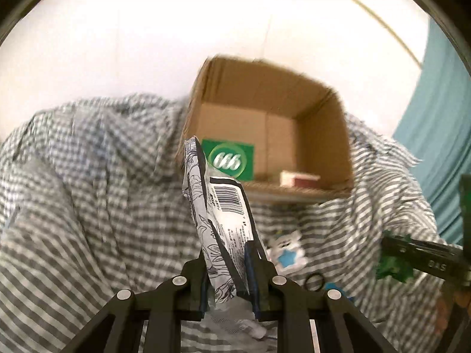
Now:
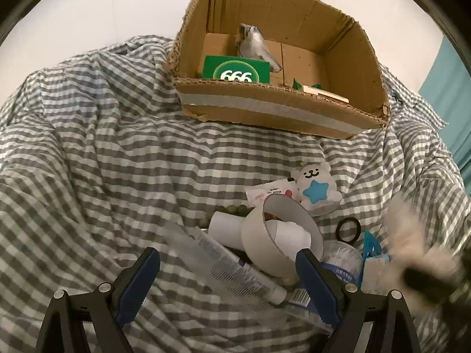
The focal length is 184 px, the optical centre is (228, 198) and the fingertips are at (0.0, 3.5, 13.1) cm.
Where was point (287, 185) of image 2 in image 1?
[265, 252]
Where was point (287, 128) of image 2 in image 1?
[268, 201]
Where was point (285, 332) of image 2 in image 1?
out of view
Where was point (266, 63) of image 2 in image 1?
[252, 146]
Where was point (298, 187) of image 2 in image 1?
[274, 254]
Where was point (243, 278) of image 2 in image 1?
[234, 321]
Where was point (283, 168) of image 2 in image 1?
[263, 236]
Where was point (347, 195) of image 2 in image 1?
[314, 254]
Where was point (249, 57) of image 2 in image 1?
[239, 138]
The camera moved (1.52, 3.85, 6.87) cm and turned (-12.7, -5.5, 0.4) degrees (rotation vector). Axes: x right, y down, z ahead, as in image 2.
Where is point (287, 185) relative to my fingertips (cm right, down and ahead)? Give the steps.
Same point in image 1: (265, 252)
Lens distortion: too large to triangulate
Depth ≈ 20.8 cm
Right of the camera ≈ 7.0 cm
Down from the camera ≈ -1.5 cm
From the fingertips = (right, down, depth) - fingertips = (7.0, -1.5, 20.8) - (0.0, 3.5, 13.1) = (7.0, -5.0, 7.7) cm
Between the fingers? no
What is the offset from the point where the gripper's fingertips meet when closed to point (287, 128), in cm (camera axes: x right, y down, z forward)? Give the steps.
Same point in image 1: (268, 201)
Lens distortion: too large to triangulate
Depth ≈ 24.4 cm
Right of the camera ≈ 8.7 cm
Down from the camera ≈ -10.2 cm
From the fingertips = (right, down, depth) - fingertips = (8.7, -10.2, 24.4) - (0.0, 3.5, 13.1) = (8.7, -13.7, 11.3) cm
Between the fingers? no
